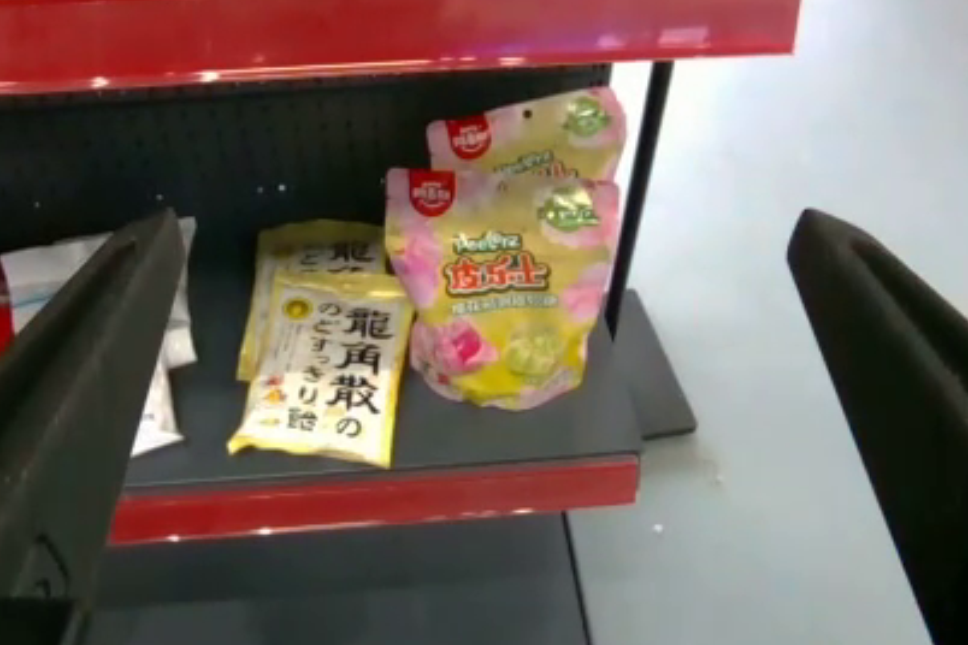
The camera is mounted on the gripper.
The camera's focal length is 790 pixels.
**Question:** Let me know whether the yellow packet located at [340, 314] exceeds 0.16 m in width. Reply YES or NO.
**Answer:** NO

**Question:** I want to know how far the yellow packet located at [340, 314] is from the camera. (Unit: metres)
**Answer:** 0.709 m

